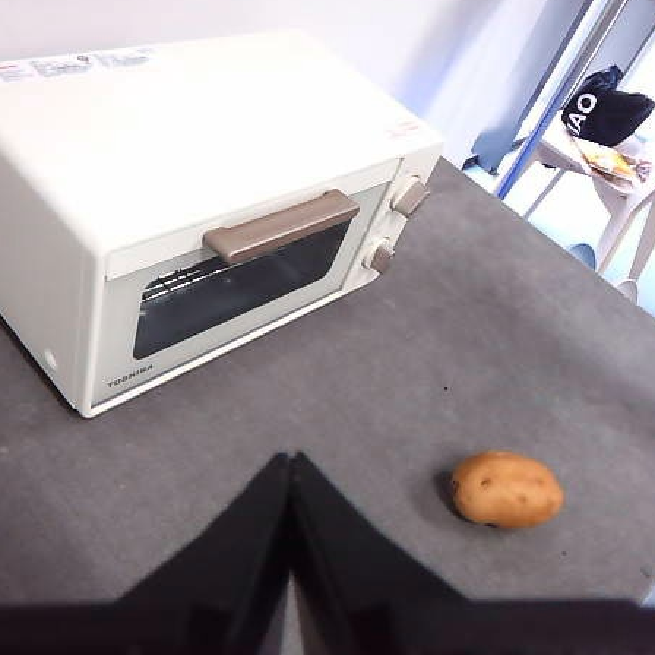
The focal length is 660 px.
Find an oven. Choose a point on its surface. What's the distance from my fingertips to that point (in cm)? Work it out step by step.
Where the fingertips would meet: pixel (294, 501), depth ~ 12.3 cm
Oven: pixel (174, 120), depth ~ 49.3 cm
Forward = object depth - fingertip depth = 49.3 - 12.3 = 37.0 cm
Right of the fingertips ~ -8.6 cm
Down from the fingertips ~ -19.3 cm
Straight-line distance = sqrt(forward**2 + right**2 + down**2) = sqrt(37.0**2 + (-8.6)**2 + (-19.3)**2) = 42.6 cm
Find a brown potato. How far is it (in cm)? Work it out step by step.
Position in the image: (506, 490)
Opposite edges: (451, 489), (563, 489)
Apparent size = 563 - 451 = 112 px
Actual size ~ 9.5 cm
Distance from the camera = focal length * actual size / apparent size = 660 * 9.5 / 112 = 56.0 cm
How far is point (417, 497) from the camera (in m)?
0.581
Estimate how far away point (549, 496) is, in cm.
55.4
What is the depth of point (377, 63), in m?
1.151
